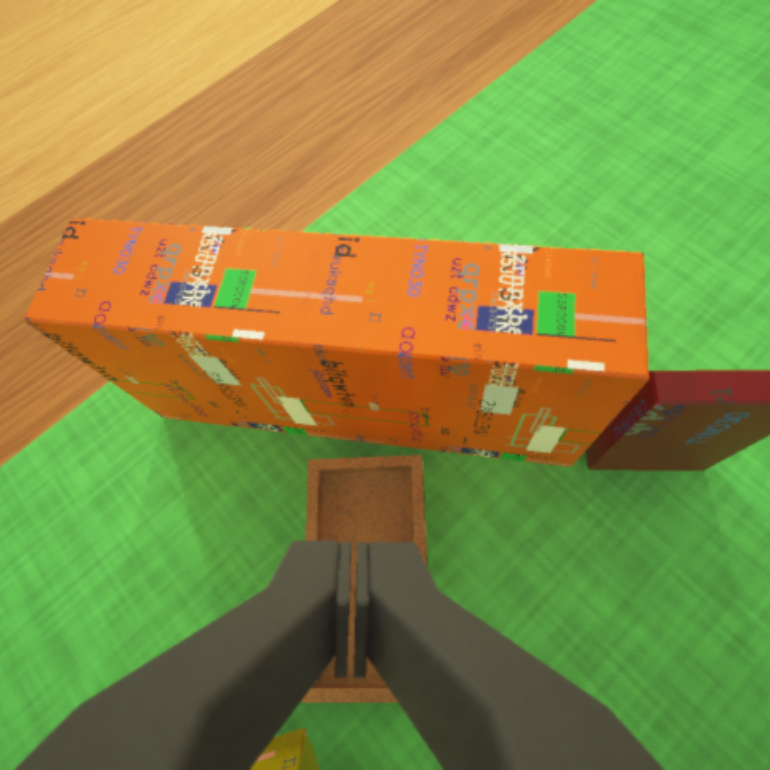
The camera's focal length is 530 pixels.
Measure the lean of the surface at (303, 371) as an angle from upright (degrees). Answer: 0
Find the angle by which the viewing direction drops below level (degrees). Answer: 66
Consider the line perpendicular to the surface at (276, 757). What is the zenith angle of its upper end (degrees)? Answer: 64
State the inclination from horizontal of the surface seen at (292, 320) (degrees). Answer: 0
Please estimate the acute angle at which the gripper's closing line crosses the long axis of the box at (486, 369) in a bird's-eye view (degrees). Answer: 8
